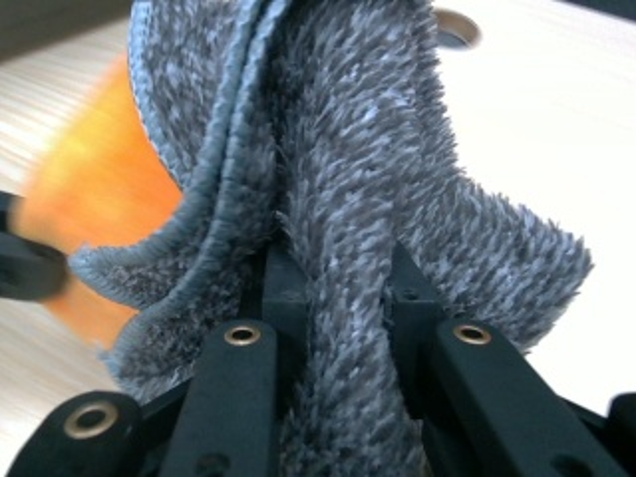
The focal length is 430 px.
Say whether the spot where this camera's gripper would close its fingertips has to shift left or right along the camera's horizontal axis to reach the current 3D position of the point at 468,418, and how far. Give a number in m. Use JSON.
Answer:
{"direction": "right", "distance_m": 0.018}

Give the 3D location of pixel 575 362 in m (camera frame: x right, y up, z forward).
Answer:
(0.118, -0.057, 0.204)

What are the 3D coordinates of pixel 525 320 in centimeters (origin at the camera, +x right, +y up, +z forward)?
(4.8, -1.9, 10.2)

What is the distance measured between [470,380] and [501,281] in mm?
48

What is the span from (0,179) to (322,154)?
0.223m

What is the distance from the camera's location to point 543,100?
298 mm

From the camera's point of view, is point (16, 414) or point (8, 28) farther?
point (8, 28)

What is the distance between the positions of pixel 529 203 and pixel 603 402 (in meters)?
0.107

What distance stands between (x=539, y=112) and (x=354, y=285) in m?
0.269

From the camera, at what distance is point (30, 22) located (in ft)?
0.880

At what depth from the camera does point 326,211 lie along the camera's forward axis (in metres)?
0.084

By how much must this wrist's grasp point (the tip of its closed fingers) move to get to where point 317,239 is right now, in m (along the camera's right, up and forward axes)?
(-0.003, 0.006, -0.028)

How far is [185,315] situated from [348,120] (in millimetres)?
54

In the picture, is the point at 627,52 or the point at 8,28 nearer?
the point at 8,28

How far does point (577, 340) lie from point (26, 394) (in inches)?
9.71

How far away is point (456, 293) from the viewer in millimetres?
103

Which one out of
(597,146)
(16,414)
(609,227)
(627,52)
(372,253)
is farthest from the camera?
(627,52)

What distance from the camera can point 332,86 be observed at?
8.7 centimetres

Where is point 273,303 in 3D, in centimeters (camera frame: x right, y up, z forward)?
(-0.8, -1.1, 7.6)

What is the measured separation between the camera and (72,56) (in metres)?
0.280

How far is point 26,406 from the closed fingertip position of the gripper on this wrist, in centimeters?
14.8

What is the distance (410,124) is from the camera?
0.288 feet

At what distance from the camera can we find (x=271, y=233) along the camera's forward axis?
0.093m

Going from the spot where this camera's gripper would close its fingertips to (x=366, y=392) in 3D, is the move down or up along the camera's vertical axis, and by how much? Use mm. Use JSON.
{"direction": "down", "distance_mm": 20}

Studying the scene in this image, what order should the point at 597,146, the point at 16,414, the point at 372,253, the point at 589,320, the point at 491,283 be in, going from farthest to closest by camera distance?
1. the point at 597,146
2. the point at 589,320
3. the point at 16,414
4. the point at 491,283
5. the point at 372,253

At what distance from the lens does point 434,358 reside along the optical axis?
0.235 ft

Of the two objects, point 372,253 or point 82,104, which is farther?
point 82,104
